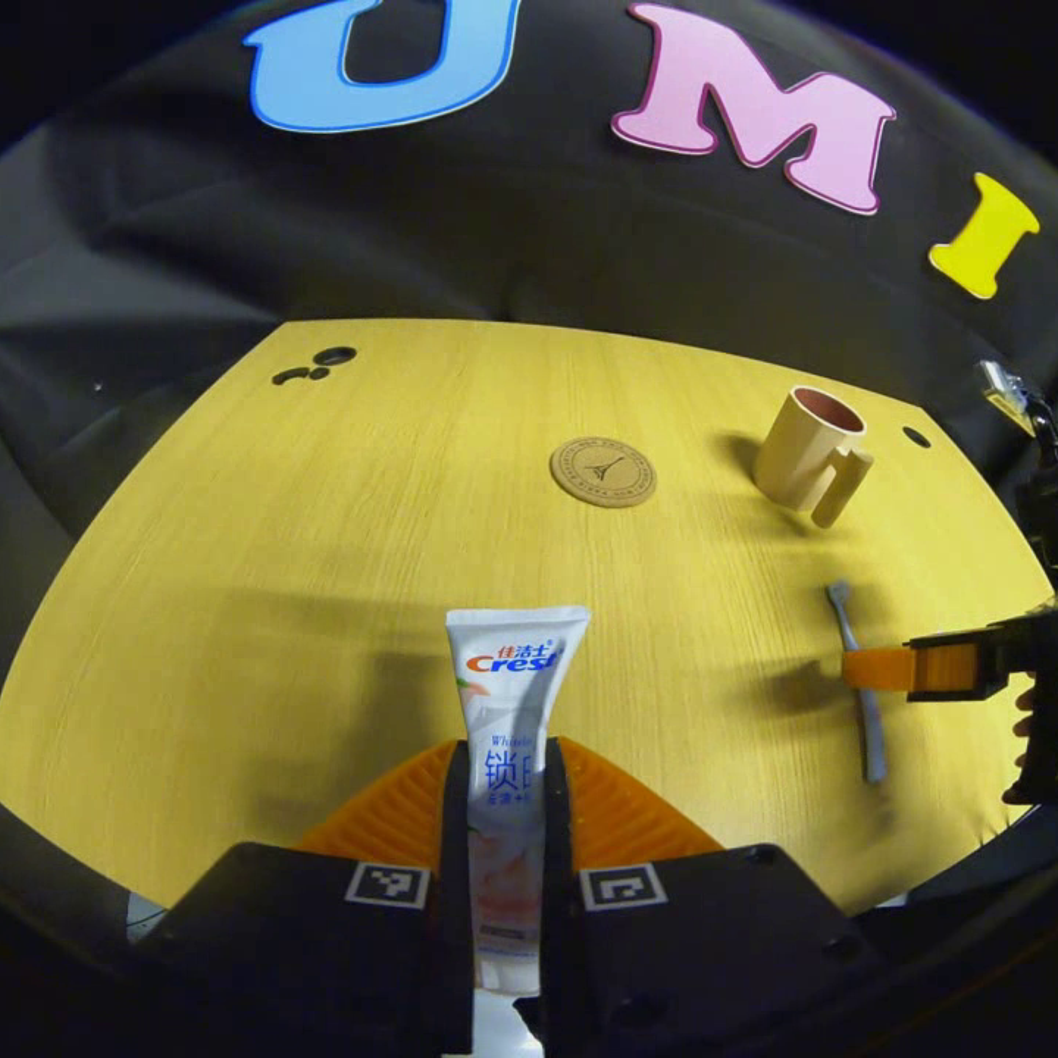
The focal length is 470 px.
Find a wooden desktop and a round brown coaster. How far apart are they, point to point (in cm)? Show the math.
Wooden desktop: pixel (279, 588), depth ~ 27.6 cm
Round brown coaster: pixel (603, 472), depth ~ 38.6 cm
Offset across the image ~ 24.7 cm
Depth offset = 38.6 - 27.6 = 11.0 cm
Total distance = sqrt(offset across the image**2 + depth offset**2) = sqrt(24.7**2 + 11.0**2) = 27.0 cm
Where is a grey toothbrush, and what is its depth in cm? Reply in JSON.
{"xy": [870, 735], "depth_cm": 22.3}
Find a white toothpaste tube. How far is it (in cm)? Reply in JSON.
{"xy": [512, 691], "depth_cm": 13.6}
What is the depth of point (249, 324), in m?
0.54
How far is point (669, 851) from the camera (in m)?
0.07
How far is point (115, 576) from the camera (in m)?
0.26
